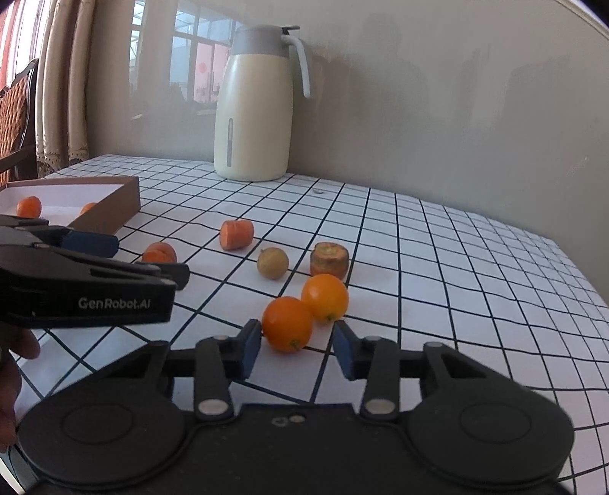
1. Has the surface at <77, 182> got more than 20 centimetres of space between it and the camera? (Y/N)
Y.
